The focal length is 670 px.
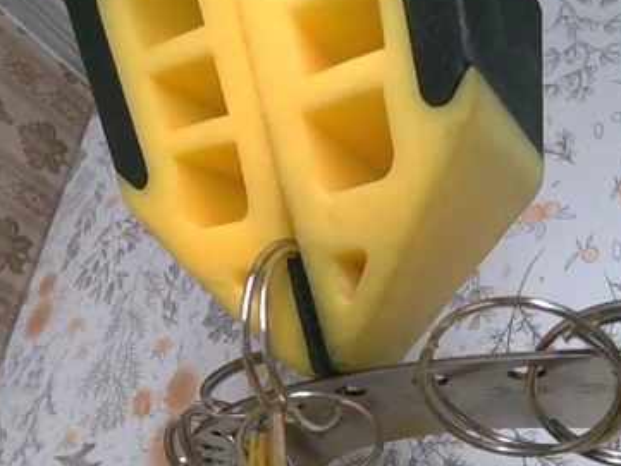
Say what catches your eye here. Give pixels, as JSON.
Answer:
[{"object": "keyring", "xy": [570, 394]}, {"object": "thin ring", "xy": [246, 320]}]

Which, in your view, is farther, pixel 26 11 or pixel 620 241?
pixel 26 11

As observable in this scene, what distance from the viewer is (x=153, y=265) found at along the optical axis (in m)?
0.562

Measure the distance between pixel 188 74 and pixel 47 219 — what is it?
0.742 meters

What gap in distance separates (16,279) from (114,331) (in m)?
0.232

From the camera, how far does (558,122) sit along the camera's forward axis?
0.401 metres

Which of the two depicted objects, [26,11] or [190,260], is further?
[26,11]

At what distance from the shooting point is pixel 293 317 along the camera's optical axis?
0.283 feet

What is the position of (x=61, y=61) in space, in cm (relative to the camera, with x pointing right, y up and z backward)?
(-31.4, 21.5, -84.7)

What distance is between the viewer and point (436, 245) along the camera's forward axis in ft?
0.270

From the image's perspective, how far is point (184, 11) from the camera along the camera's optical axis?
0.093 meters

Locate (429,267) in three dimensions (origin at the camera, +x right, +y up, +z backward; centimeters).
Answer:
(1.5, -0.4, -8.5)

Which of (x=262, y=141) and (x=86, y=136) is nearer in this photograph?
(x=262, y=141)

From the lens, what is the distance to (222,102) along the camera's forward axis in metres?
0.094

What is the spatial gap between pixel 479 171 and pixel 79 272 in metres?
0.602

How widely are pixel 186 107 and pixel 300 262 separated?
2.7 centimetres

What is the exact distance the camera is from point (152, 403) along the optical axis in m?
0.470

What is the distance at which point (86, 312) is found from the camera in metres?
0.586
